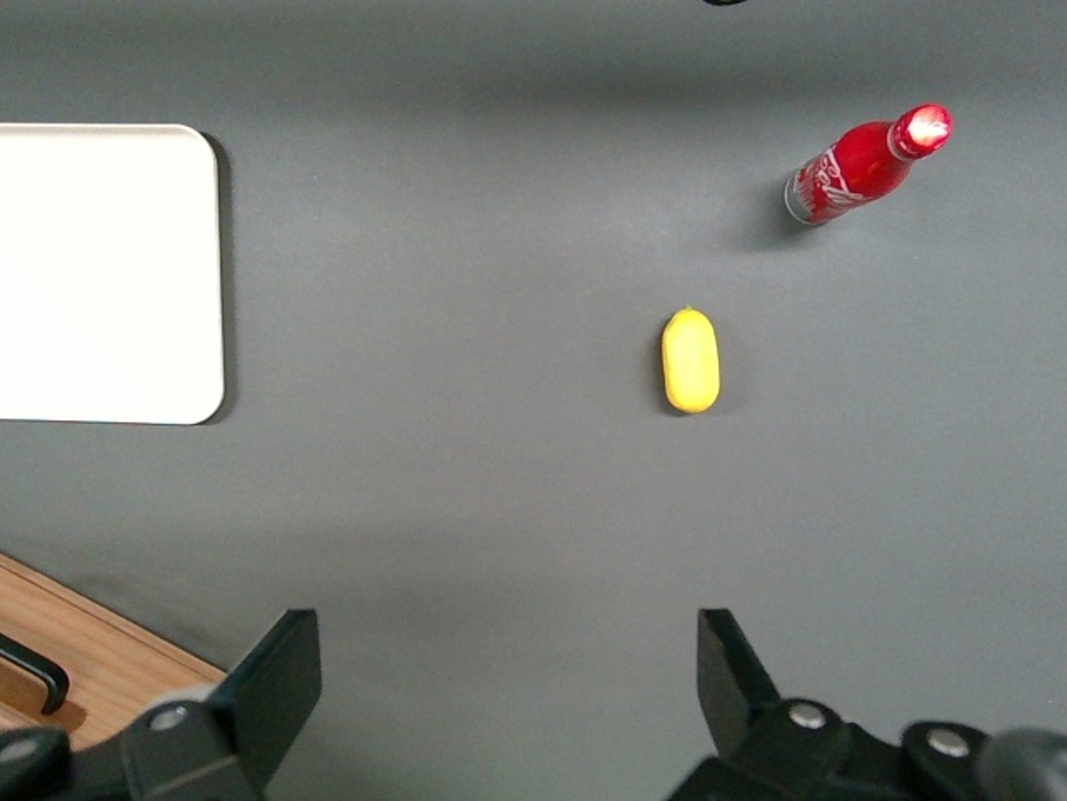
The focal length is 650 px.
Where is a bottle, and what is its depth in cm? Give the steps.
Location: (864, 166)
Edge pixels: (848, 131), (888, 191)
Size in pixels = sqrt((888 - 848)^2 + (191 - 131)^2) = 72 px
True size ≈ 5.1 cm
Depth = focal length * true size / size in pixels = 650 * 5.1 / 72 = 46.0 cm
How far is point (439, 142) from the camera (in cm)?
55.2
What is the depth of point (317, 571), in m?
0.601
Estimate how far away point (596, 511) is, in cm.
58.6
